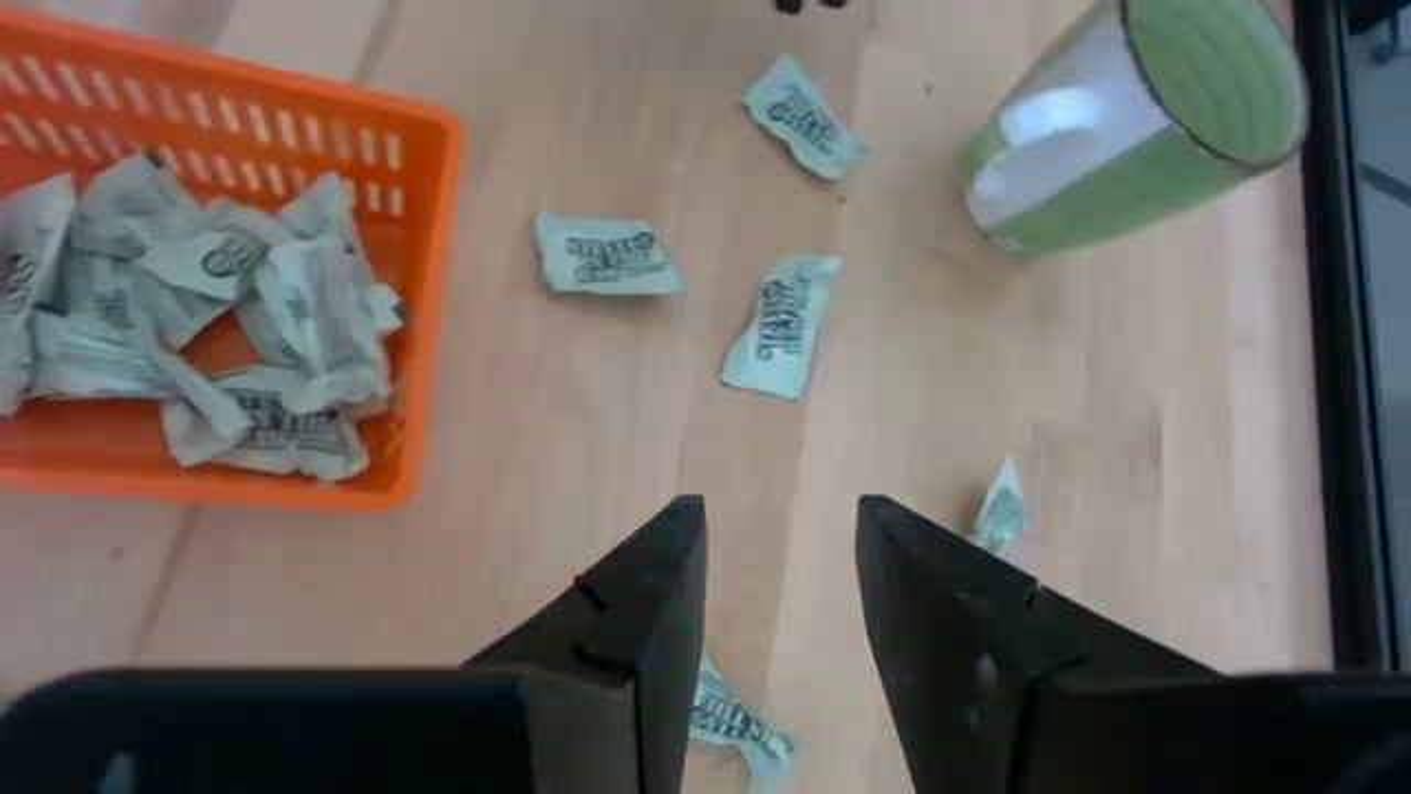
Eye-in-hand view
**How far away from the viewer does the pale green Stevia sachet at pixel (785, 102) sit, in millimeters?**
305 millimeters

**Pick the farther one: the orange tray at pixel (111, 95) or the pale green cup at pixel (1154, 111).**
The pale green cup

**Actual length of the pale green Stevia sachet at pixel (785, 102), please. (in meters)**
0.054 meters

